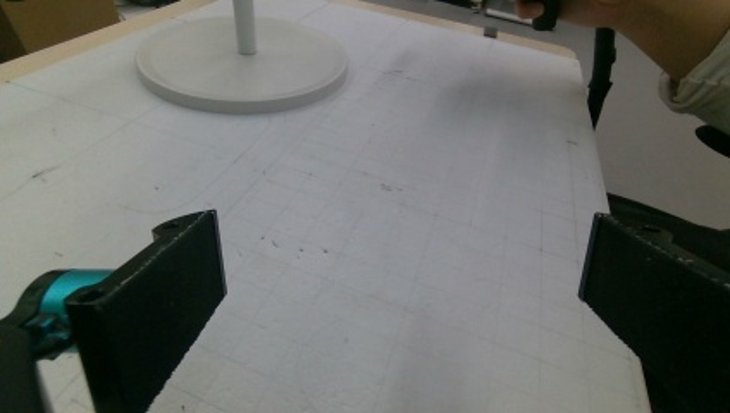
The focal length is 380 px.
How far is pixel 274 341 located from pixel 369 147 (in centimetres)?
18.2

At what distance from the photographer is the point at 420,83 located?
0.420 metres

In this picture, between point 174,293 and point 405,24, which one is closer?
point 174,293

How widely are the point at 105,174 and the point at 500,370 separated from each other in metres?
0.273

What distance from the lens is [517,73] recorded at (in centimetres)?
48.0

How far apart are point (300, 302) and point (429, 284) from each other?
75mm

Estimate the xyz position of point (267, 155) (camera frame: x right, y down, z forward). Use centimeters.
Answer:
(-7.6, -4.0, 29.0)

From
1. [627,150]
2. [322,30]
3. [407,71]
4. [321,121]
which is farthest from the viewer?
[627,150]

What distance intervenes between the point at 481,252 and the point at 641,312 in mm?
173

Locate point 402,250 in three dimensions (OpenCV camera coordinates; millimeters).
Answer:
(23, 27, 235)

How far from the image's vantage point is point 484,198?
28.4 cm

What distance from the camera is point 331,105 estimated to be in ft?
1.174

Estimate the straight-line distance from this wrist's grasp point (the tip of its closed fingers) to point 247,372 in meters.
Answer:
0.109

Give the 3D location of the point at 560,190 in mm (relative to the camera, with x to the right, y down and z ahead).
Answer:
(159, -14, 303)

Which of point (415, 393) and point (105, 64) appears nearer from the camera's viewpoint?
point (415, 393)

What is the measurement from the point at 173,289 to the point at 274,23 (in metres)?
0.459

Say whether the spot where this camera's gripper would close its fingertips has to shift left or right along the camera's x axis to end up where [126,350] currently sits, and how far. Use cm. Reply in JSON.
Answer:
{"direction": "left", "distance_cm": 5.0}

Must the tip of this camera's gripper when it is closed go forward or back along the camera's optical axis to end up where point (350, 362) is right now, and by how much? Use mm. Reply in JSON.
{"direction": "forward", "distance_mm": 66}

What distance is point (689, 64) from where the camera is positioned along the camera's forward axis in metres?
0.356

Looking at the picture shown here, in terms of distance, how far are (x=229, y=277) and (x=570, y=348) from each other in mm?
188

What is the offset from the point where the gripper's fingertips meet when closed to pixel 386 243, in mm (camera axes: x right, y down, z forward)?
(4, 16, 125)

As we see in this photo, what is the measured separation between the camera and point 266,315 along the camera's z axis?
7.54 inches

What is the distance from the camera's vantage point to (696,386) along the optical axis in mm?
62

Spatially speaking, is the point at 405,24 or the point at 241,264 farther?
the point at 405,24

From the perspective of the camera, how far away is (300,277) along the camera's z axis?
0.692ft

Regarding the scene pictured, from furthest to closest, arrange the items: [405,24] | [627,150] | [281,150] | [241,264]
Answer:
[627,150], [405,24], [281,150], [241,264]

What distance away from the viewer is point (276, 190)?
262mm
